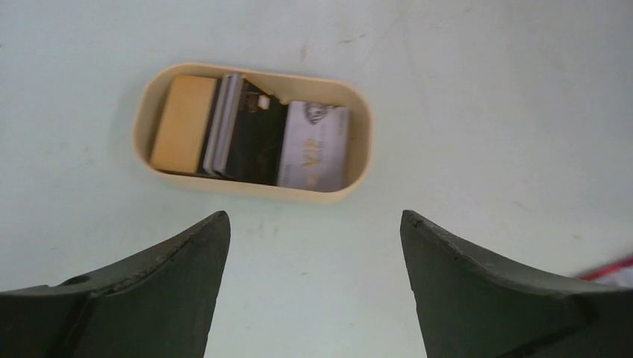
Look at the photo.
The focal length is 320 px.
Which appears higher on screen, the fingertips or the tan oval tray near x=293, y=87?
the tan oval tray near x=293, y=87
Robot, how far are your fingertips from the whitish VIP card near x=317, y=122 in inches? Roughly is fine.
6
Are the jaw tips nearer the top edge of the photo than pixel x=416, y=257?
yes
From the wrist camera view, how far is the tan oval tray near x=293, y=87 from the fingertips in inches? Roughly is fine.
7
